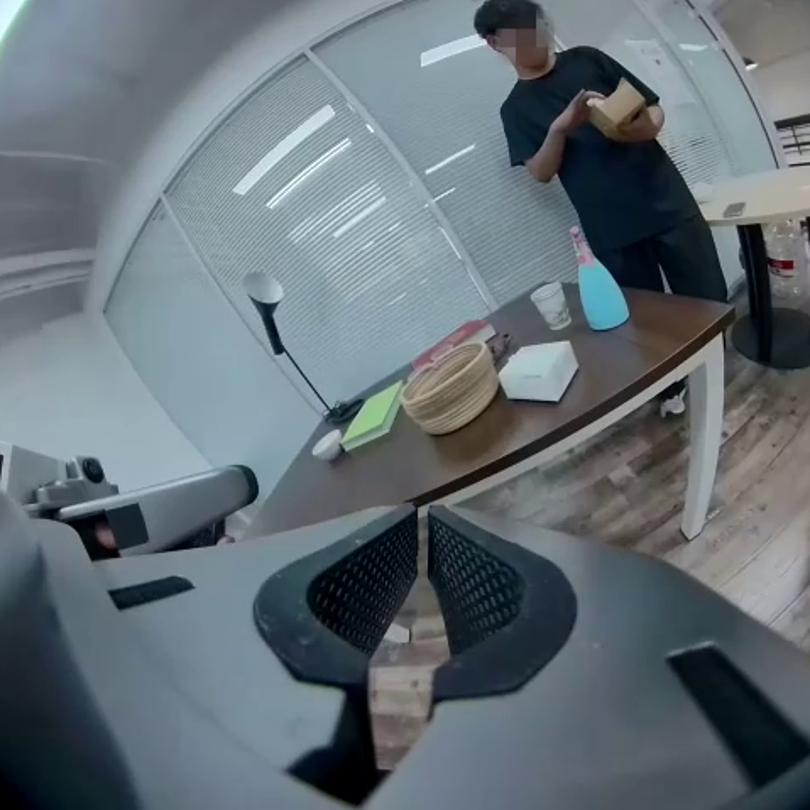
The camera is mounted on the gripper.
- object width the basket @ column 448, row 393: 0.170 m
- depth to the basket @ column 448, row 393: 0.408 m
